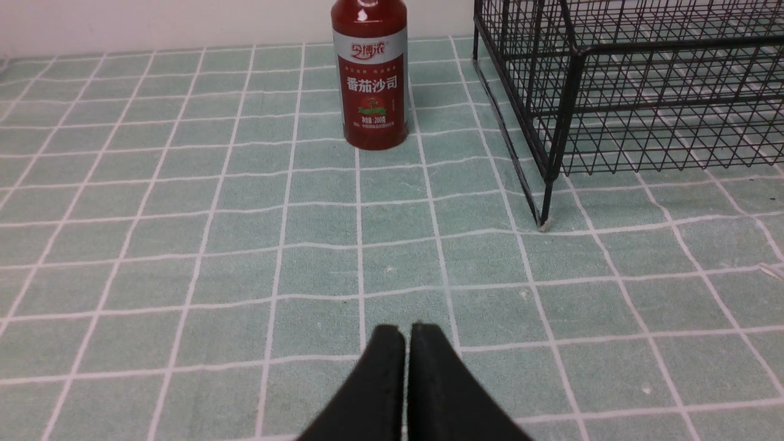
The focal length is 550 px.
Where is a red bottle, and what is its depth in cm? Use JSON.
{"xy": [369, 20], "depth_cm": 35.0}
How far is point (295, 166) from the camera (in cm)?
39.6
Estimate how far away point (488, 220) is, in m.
0.347
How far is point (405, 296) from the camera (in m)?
0.303
